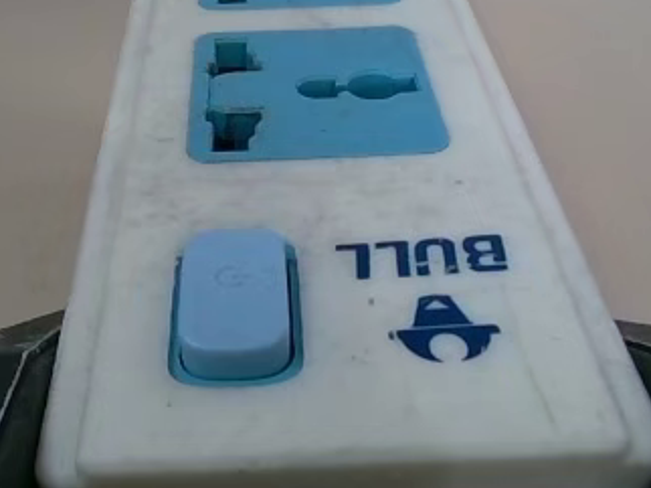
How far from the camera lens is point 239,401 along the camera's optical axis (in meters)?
0.069

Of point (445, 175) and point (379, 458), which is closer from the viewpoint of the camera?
point (379, 458)

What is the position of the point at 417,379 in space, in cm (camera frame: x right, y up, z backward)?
(0.8, -1.2, -7.1)

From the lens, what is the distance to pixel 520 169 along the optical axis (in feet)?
0.308

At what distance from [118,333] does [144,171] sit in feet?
0.085

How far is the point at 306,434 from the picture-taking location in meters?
0.067

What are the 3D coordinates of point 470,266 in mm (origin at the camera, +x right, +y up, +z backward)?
(14, -2, -81)

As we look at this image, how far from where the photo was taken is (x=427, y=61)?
0.366 ft

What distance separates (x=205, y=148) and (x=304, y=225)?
1.9cm

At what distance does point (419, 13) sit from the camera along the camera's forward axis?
12.2 centimetres

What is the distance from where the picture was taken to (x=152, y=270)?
0.080 m

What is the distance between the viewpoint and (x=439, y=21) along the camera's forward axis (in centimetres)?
12.1

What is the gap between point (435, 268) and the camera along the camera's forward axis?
0.081 meters

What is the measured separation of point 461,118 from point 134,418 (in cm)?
5.7

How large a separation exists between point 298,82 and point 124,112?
23 millimetres

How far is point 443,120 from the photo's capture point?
100 millimetres

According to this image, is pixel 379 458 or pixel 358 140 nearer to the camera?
pixel 379 458

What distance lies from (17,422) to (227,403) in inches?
0.70

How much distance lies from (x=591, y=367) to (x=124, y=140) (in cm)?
6.0

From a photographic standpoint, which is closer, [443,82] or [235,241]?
[235,241]

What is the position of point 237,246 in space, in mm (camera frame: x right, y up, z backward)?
(-9, 0, -78)
